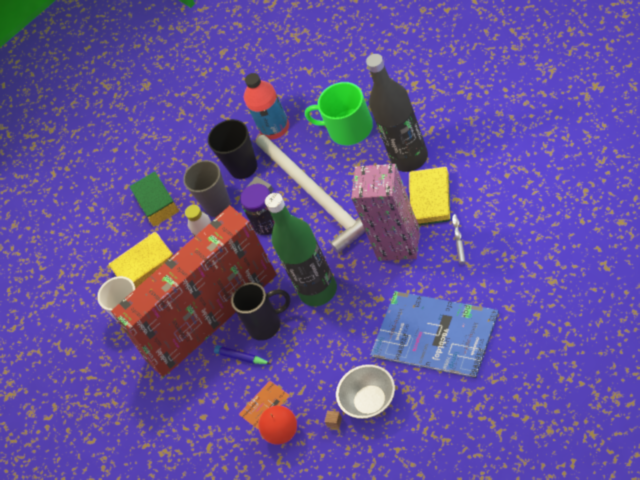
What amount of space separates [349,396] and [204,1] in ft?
3.594

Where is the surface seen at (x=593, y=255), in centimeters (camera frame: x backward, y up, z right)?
(-300.3, -2.8, 50.1)

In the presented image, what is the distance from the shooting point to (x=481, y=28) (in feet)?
11.072

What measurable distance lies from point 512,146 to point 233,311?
63.0 centimetres

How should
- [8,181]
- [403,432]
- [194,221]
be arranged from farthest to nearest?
1. [8,181]
2. [194,221]
3. [403,432]

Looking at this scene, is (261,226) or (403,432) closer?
(403,432)

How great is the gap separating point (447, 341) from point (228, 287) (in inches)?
16.88

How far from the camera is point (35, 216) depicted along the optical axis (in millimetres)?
3408

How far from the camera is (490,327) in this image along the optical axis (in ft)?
9.725

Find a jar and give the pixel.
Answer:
(257, 208)

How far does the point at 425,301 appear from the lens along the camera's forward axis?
3031mm

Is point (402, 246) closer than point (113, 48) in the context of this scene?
Yes

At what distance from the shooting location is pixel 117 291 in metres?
3.169

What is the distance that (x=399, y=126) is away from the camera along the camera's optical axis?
3.103 metres

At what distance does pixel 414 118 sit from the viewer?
312.8 cm

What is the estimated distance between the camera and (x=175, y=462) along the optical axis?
2991 mm

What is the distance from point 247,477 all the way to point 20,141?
1019 millimetres

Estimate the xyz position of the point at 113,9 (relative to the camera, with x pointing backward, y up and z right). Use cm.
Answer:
(-368.9, 51.9, -46.5)
